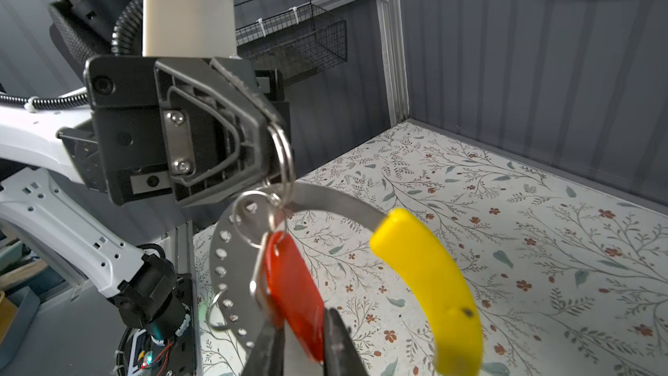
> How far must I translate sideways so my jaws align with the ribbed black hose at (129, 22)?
10.0 centimeters left
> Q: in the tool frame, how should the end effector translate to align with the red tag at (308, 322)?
0.3 centimeters right, then 0.2 centimeters up
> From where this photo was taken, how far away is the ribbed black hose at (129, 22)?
15.7 centimeters
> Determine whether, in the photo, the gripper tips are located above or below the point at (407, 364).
Above
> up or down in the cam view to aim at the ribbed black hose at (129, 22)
Up
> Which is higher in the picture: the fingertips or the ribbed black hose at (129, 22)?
The ribbed black hose at (129, 22)
